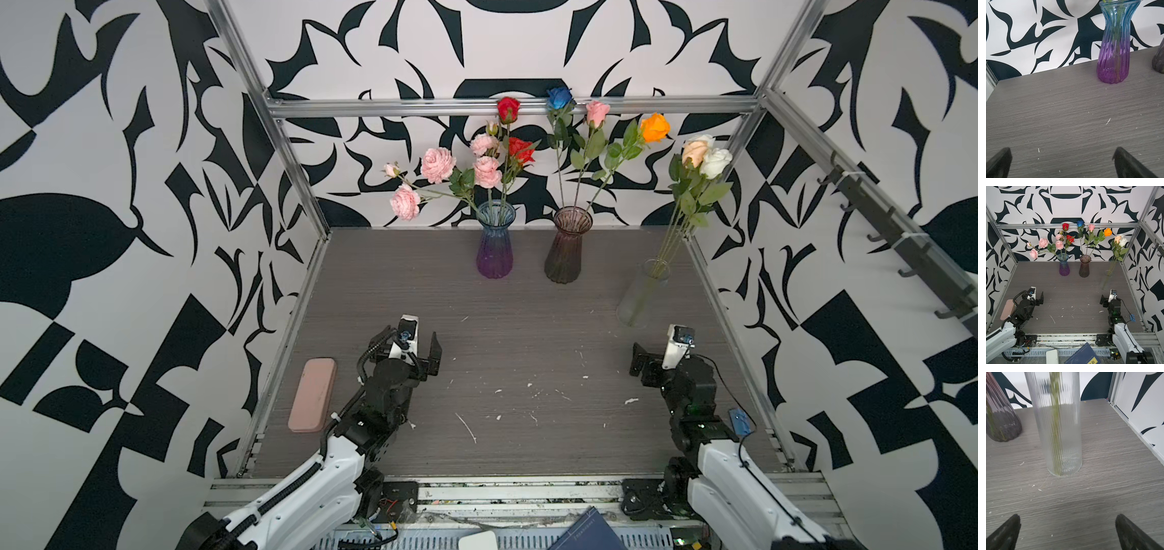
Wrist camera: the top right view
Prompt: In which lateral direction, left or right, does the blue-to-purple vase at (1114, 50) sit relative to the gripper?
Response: Right, that's it.

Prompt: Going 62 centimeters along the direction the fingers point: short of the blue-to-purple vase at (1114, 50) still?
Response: No

